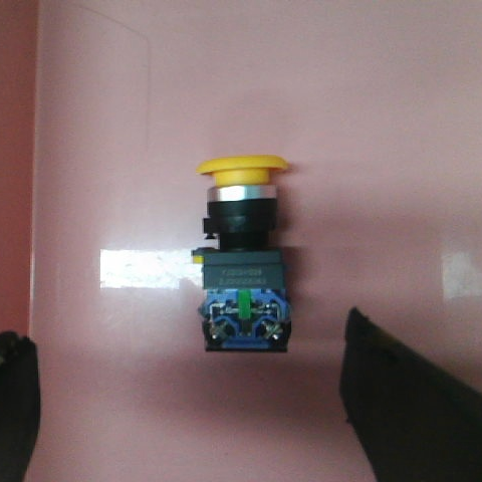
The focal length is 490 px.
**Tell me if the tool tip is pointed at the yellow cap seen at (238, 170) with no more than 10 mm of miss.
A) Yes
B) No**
B

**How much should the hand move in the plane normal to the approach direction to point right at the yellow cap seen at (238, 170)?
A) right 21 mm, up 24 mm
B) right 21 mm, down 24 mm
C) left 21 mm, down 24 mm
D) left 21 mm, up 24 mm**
A

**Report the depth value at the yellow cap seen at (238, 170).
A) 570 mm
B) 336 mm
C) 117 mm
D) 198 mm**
D

